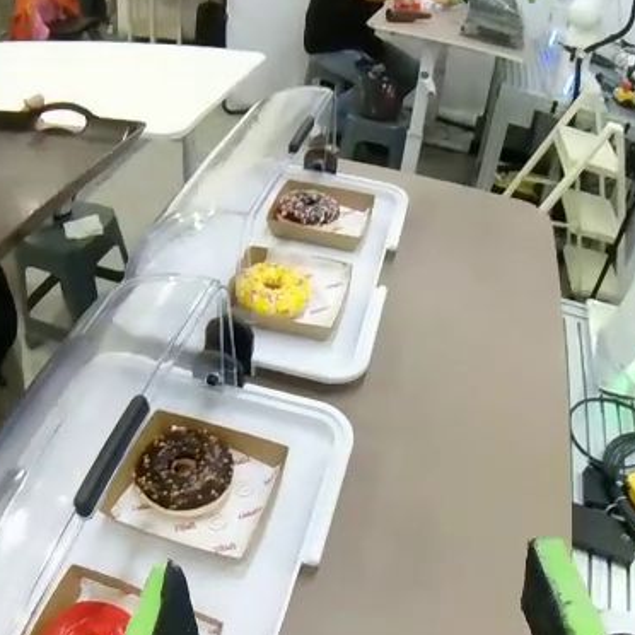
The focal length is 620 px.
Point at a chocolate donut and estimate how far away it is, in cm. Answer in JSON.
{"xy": [185, 470], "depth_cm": 56.7}
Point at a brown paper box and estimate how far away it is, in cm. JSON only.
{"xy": [355, 200], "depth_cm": 94.3}
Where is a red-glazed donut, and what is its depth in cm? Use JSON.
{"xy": [89, 623], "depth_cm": 45.2}
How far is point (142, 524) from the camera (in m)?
0.548
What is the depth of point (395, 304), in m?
0.804
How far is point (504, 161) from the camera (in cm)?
271.7
